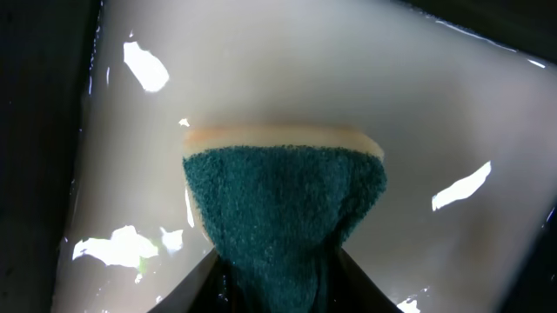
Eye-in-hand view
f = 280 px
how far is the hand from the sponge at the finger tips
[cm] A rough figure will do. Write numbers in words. Three centimetres
